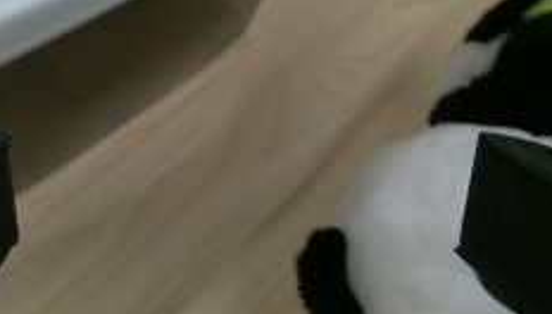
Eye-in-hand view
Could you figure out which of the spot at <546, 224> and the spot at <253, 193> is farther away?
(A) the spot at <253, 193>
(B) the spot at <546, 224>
A
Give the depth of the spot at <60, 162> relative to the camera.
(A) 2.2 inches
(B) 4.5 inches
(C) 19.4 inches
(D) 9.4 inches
D
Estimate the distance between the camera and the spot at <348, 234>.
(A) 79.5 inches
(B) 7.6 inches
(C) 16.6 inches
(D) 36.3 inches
B
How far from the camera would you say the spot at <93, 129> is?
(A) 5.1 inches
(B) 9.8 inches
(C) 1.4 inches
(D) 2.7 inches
B
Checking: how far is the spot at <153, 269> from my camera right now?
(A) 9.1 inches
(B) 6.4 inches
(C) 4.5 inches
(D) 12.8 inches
A
